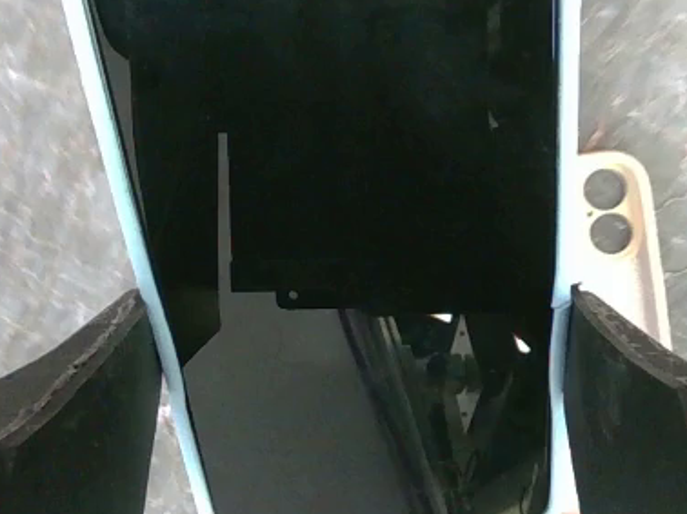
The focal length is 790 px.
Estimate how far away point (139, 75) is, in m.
0.12
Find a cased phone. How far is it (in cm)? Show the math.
Location: (322, 46)
Edge pixels: (106, 171), (574, 148)
Span in the image = sqrt((574 - 106)**2 + (171 - 148)**2) = 469 px
True span ~ 7.4 cm
Distance = focal length * true span / span in the image = 790 * 7.4 / 469 = 12.5 cm
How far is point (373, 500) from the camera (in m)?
0.16
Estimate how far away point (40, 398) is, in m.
0.09
